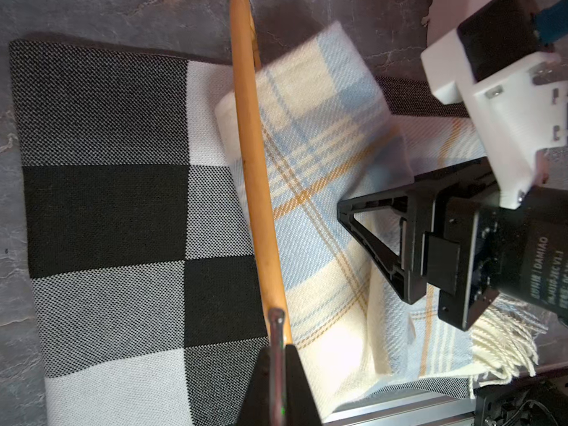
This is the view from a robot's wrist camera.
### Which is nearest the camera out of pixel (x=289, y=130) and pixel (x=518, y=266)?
Pixel (x=518, y=266).

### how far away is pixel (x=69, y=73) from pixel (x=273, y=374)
Approximately 0.225m.

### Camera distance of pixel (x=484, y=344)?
Approximately 0.312m.

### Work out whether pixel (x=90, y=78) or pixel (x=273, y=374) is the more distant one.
Pixel (x=90, y=78).

